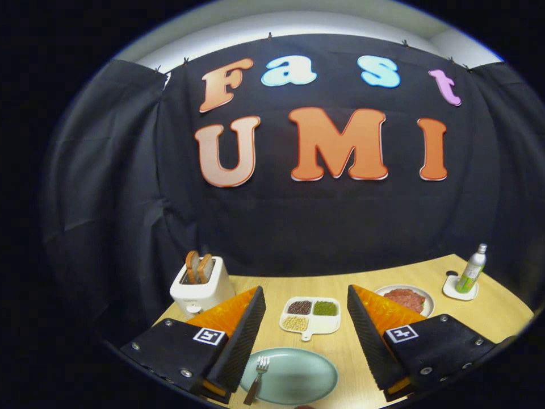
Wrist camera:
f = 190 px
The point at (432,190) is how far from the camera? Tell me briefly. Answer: About 21.3 inches.
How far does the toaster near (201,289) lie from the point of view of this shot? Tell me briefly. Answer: It's roughly 14.3 inches from the lens.
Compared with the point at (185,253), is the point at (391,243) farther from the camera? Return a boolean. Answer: false
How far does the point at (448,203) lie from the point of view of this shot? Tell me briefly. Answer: I'd estimate 20.7 inches.
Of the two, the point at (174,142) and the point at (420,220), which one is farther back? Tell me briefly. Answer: I think the point at (174,142).
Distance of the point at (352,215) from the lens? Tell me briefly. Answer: Estimated at 25.7 inches.
